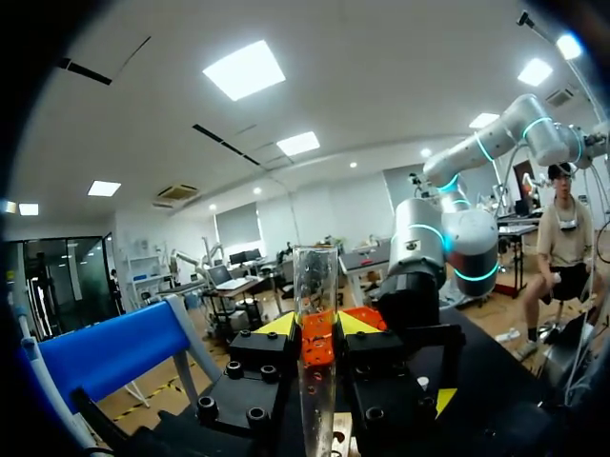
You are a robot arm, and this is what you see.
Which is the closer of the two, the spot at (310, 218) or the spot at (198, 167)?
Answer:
the spot at (198, 167)
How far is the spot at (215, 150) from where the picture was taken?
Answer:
8.2 ft
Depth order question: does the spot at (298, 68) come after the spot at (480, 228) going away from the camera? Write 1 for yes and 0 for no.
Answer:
1
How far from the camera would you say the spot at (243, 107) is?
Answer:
5.9 ft
